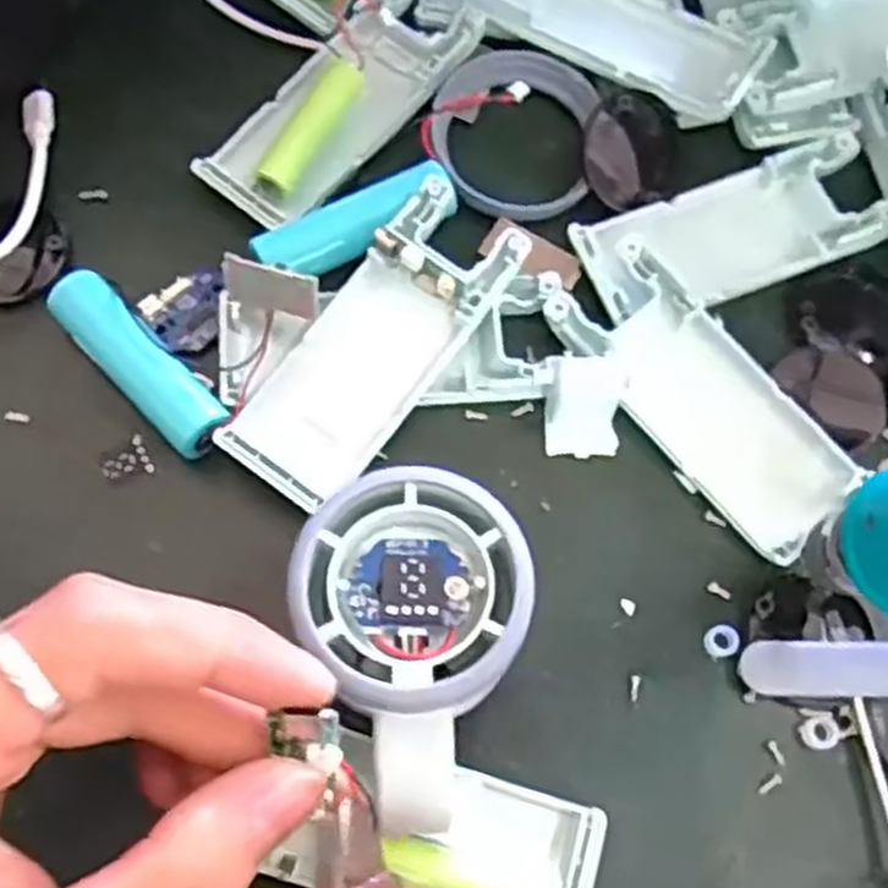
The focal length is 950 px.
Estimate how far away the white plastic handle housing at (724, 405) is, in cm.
28.9
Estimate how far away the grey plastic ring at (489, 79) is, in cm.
31.7
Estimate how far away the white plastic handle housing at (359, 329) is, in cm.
28.6
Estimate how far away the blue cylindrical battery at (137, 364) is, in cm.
28.7
